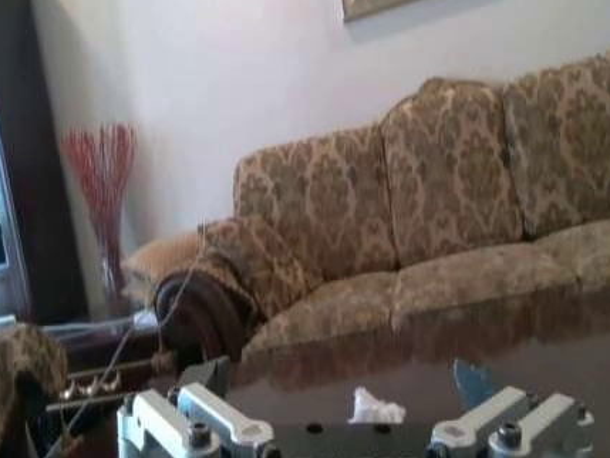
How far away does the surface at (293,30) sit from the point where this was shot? Approx. 2.37 m.
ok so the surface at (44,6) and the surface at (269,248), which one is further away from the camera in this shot The surface at (44,6).
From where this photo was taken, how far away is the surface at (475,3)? Approx. 2.16 m.
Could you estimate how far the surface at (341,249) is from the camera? Approx. 2.03 m.
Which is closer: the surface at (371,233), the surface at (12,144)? The surface at (371,233).
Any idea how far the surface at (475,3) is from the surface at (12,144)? Approx. 2.40 m.
